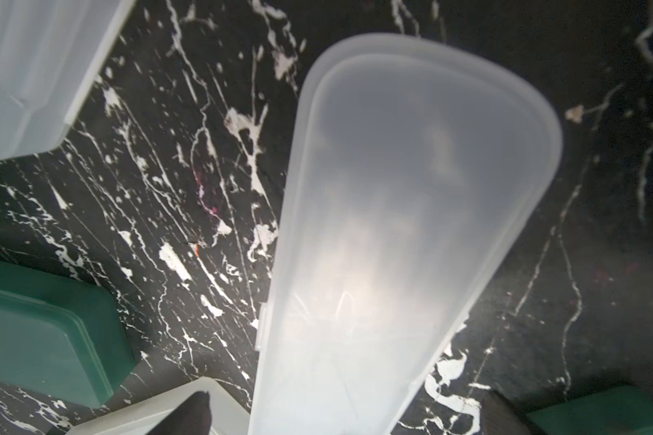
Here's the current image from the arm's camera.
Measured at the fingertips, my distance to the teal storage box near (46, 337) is 0.152 m.
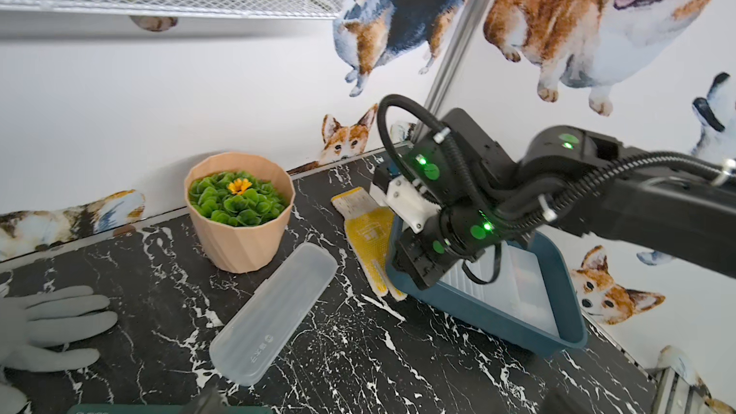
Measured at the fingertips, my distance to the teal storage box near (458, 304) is 0.429 m.
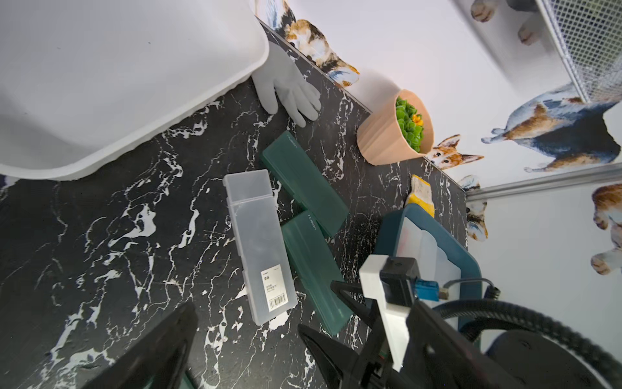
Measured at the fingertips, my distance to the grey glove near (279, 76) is 0.402 m.
